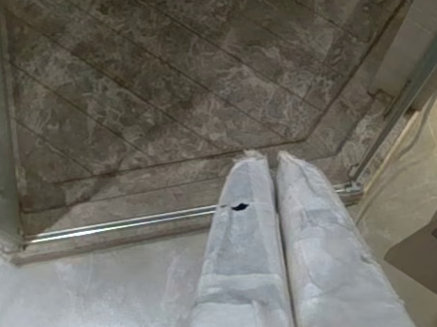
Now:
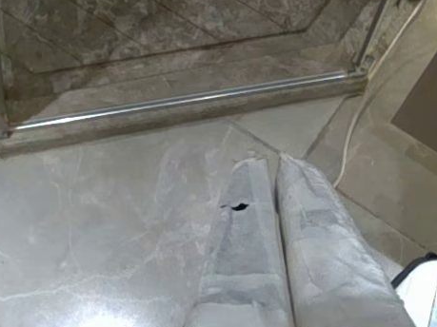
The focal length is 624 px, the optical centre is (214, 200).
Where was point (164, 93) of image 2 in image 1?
[170, 204]
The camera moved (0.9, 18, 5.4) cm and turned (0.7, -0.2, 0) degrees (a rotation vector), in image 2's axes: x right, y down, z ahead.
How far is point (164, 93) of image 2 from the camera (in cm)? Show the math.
Match in image 1: (170, 204)
Lens distortion: small
Corrected for the turn = (170, 204) rotated by (-0.7, 0.2, 0) degrees = (172, 212)
Disparity in y = 212 − 93 = 119 px
Pixels from centre = 212 − 200 = 12 px
Depth = (focal length × move down − pixels from centre × move ahead) ÷ disparity = (624 × 18 − 12 × 5.4) ÷ 119 = (11232 − 64.8) ÷ 119 = 11167.2 ÷ 119 = 93.8 cm
